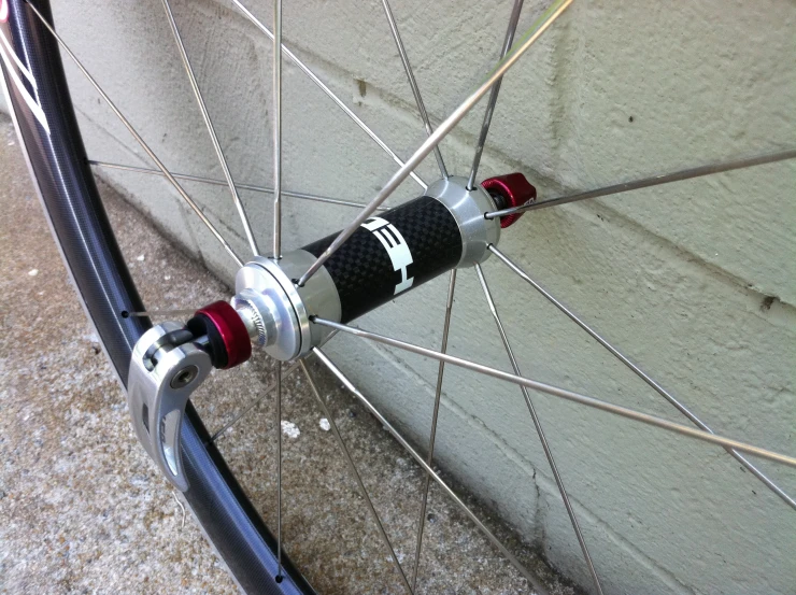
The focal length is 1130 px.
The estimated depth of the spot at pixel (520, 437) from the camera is 22.3 inches.
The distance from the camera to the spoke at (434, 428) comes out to 19.4 inches.
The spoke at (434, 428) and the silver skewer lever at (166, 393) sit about 6.7 inches from each other.
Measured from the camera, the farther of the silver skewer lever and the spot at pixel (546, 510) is the spot at pixel (546, 510).
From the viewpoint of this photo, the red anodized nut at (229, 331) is 14.0 inches away.
